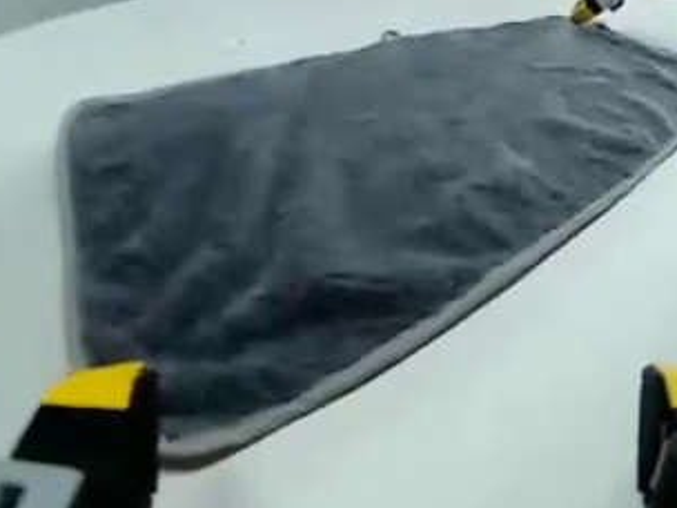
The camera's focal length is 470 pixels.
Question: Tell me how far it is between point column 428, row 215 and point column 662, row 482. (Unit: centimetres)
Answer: Just about 18.4 centimetres.

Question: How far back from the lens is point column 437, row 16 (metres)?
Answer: About 0.607 metres.

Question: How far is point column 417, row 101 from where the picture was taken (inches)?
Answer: I'd estimate 13.3 inches.

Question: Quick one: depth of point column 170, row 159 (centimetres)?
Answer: I'd estimate 28.5 centimetres.

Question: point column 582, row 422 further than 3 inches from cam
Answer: yes

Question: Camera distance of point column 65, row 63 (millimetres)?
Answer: About 531 millimetres.

